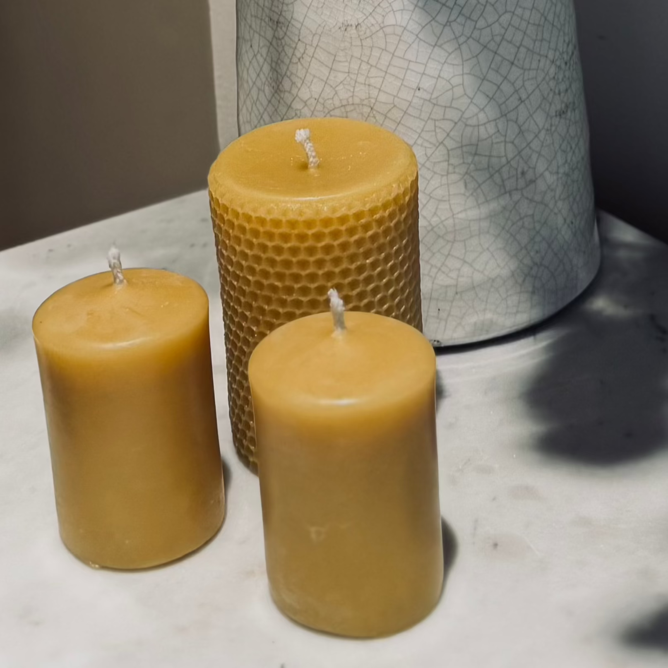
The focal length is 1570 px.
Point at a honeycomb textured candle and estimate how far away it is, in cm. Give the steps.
Pixel: (311, 236)
Edge pixels: (236, 447), (366, 123)
Size in pixels = √((366 − 236)² + (447 − 123)²) = 349 px
True size ≈ 11.2 cm
Distance = focal length × true size ÷ size in pixels = 1570 × 11.2 ÷ 349 = 50.4 cm
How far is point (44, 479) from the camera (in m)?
0.54
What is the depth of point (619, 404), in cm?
55.9
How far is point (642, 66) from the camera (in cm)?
67.1
